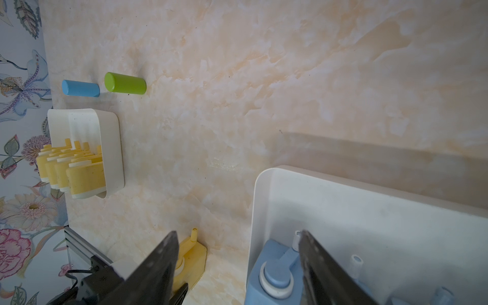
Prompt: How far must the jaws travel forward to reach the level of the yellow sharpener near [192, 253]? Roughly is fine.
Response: 11 centimeters

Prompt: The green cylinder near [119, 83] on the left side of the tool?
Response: Yep

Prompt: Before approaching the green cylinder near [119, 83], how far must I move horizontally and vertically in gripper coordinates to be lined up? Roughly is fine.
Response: Left by 20 centimeters and up by 5 centimeters

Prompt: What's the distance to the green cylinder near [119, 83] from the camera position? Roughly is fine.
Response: 28 centimeters

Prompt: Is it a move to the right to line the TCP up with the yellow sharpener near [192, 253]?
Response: Nope

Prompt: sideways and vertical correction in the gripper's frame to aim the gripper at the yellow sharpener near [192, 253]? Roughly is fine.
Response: Left by 8 centimeters and down by 18 centimeters

